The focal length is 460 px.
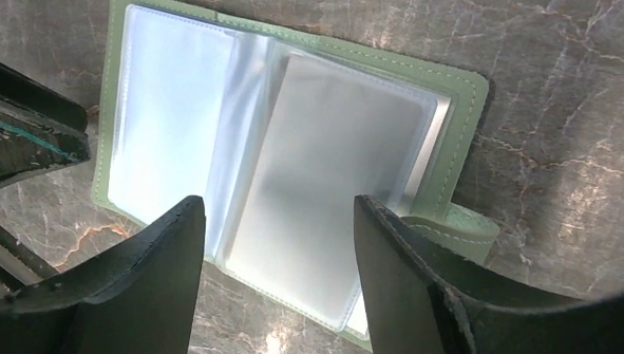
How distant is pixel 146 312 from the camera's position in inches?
3.35

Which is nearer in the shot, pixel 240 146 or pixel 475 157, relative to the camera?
pixel 475 157

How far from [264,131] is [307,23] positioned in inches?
1.68

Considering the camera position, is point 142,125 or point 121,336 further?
point 142,125

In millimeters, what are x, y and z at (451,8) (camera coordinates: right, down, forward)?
(44, -53, 143)

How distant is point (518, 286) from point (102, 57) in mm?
201

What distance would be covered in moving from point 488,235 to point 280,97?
8.5 cm

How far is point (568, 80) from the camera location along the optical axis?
0.441 feet

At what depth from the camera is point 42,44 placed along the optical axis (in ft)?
0.738

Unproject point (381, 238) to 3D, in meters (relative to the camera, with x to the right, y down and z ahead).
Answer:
(0.016, 0.014, 0.110)

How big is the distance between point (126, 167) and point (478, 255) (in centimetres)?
15.3

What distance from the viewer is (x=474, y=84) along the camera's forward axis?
5.69 inches

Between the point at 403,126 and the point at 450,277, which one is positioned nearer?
the point at 450,277

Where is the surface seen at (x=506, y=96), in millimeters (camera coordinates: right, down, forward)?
(59, -25, 142)

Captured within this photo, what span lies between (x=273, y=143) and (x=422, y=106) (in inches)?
2.19

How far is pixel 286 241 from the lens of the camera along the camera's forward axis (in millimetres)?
177

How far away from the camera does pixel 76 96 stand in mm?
221

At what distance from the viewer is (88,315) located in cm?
6.0

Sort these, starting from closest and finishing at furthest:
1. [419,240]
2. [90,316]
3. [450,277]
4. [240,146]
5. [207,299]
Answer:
1. [90,316]
2. [450,277]
3. [419,240]
4. [240,146]
5. [207,299]

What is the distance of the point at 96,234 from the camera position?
23.2 cm

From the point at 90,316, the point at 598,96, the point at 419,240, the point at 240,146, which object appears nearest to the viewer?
the point at 90,316

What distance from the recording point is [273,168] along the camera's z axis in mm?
173

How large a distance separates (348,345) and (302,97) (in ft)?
0.316
